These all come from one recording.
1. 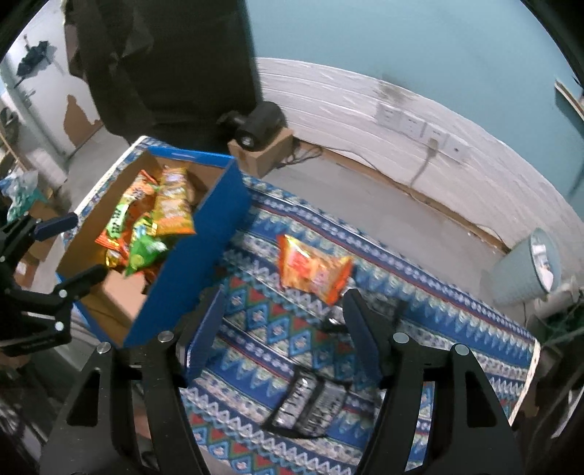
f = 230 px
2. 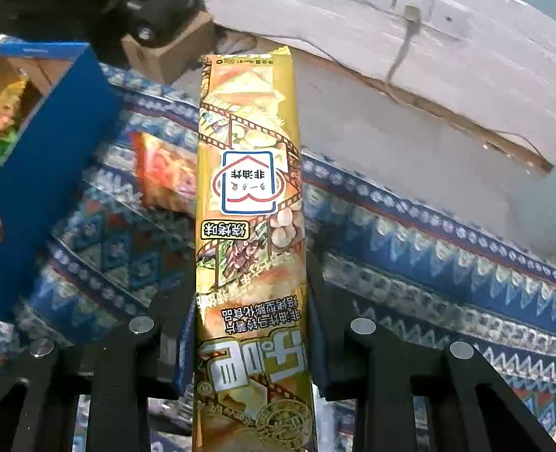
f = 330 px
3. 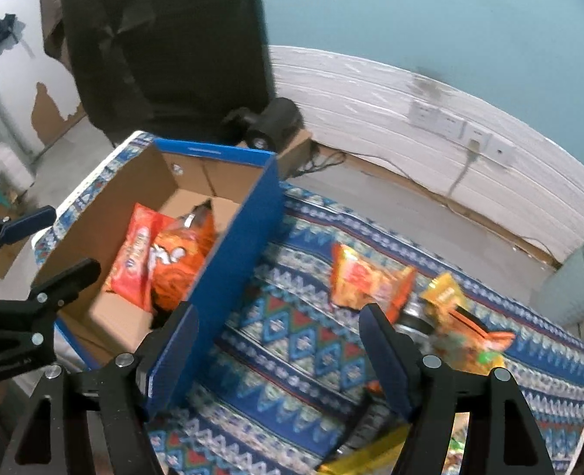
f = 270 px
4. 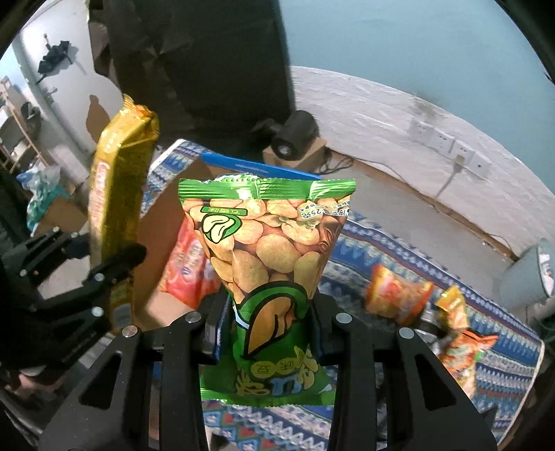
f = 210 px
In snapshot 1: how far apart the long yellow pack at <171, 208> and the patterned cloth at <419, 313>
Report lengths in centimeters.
35.7 cm.
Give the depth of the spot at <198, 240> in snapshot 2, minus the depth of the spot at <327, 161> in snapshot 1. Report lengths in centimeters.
-82.6 cm.
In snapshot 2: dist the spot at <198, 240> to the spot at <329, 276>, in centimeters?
22.9 cm.
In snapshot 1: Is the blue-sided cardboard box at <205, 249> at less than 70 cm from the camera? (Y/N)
Y.
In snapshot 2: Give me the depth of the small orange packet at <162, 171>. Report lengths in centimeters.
27.4 cm.
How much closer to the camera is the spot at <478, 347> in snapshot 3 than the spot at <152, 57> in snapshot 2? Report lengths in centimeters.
59.8 cm.
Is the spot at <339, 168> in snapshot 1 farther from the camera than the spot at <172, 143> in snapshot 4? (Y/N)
Y.
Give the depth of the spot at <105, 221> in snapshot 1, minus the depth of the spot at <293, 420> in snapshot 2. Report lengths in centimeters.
23.2 cm.
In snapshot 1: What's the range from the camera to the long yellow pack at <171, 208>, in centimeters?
22.3 cm.
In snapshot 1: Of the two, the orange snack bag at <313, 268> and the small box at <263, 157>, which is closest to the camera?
The orange snack bag.
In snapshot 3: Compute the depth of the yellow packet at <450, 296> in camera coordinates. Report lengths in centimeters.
24.5 cm.
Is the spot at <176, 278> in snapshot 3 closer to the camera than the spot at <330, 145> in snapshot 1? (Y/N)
Y.
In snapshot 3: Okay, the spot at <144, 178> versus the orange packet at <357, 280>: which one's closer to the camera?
The orange packet at <357, 280>.
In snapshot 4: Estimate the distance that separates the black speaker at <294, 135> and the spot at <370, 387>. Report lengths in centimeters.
82.5 cm.
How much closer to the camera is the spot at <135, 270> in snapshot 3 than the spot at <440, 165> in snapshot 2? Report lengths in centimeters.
45.3 cm.
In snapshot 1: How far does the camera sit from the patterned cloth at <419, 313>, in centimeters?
27.5 cm.
